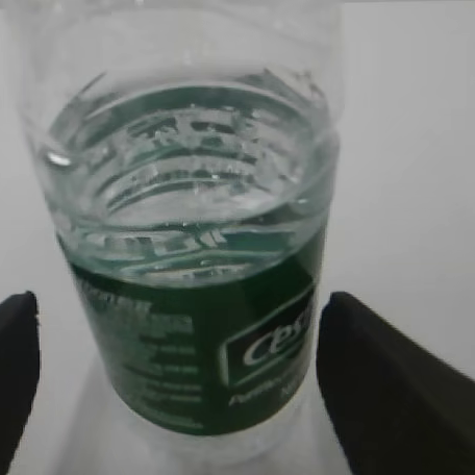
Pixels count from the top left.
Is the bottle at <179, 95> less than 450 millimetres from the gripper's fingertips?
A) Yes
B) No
A)
